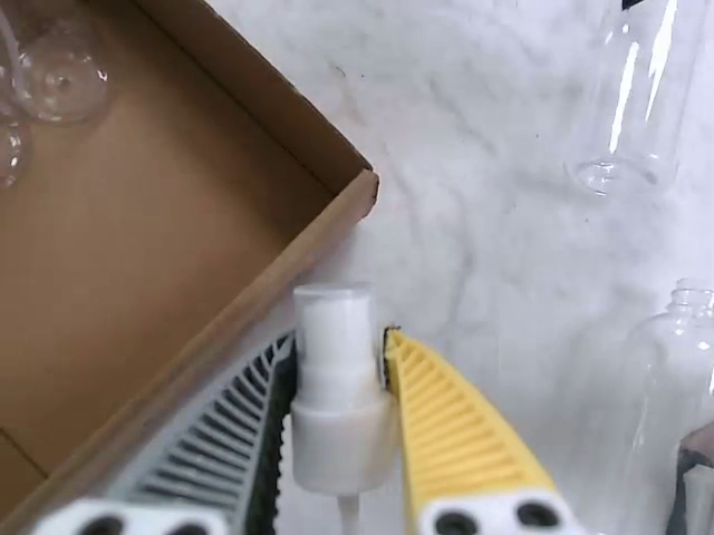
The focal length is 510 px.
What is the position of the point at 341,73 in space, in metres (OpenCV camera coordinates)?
(-0.002, -0.078, 0.205)

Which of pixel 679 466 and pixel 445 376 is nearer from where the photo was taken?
pixel 445 376

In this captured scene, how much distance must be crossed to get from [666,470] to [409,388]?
15.7 cm

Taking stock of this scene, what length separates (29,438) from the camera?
0.174m

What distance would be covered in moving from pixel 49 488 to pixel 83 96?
136mm

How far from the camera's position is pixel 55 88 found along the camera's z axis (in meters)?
0.189

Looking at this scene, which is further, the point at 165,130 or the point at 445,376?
the point at 165,130

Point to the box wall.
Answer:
[269, 280]

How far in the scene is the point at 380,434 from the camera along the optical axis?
11.1 cm

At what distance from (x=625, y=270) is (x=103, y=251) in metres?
0.206

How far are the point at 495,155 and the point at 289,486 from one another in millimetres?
153

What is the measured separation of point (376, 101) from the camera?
205 millimetres

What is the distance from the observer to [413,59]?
20.9 cm

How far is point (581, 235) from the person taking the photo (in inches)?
8.24

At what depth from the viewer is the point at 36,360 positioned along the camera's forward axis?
0.582 ft

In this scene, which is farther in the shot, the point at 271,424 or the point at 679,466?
the point at 679,466

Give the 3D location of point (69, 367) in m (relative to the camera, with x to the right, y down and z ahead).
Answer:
(-0.098, 0.036, 0.179)

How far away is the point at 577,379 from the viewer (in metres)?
0.202
